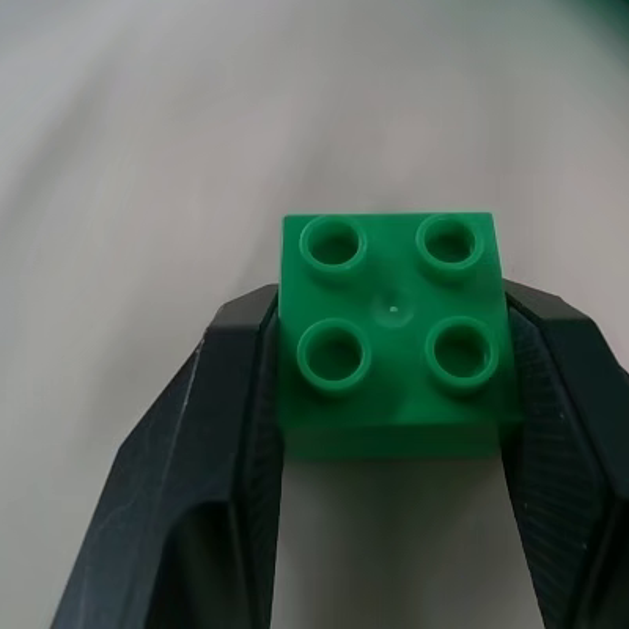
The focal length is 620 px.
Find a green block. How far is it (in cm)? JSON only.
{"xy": [397, 354], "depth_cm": 7.9}
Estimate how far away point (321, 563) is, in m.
0.088
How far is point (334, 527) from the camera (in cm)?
9.0
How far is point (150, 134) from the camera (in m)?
0.129
